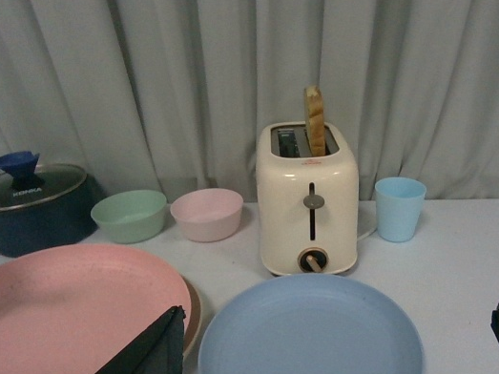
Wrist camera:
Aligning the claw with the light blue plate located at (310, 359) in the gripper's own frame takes 1.0 centimeters to the right and 25.7 centimeters down.
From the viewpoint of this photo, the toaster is 44.8 centimeters away.
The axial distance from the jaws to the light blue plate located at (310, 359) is 20.1 centimeters.
